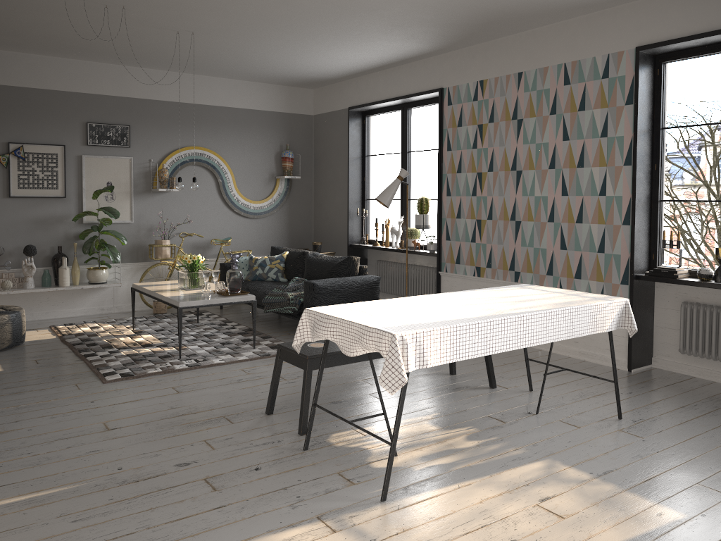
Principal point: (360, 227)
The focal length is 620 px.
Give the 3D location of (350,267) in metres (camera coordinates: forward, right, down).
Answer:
(6.63, -0.11, 0.42)

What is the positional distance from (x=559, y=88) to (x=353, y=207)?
3497mm

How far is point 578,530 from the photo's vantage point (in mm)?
2630

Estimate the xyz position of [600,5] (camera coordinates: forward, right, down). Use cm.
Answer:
(514, 198, -183)

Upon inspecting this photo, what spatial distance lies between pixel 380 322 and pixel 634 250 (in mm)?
2891

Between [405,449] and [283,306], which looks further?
[283,306]

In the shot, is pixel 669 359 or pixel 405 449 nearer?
pixel 405 449

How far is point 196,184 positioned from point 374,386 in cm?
274

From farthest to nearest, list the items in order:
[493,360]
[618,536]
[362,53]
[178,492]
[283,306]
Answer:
[362,53] → [283,306] → [493,360] → [178,492] → [618,536]

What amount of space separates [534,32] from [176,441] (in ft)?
15.3

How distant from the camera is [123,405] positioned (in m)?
4.20

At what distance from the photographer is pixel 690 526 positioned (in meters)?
2.66

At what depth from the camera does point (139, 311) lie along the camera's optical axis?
7.67m

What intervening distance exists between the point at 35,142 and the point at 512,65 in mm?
5274

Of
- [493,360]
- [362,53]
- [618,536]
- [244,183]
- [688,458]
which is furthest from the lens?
[244,183]

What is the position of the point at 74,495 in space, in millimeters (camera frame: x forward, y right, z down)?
(2910, -1337, 1250)

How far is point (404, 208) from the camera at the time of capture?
306 inches

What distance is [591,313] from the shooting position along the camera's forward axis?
366 cm

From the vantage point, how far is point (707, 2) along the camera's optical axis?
4558 mm

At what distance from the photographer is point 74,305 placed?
7336mm

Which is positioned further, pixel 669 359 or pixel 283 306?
pixel 283 306

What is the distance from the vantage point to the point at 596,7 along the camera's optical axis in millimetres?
5179

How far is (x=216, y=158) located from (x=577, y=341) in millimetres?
5083
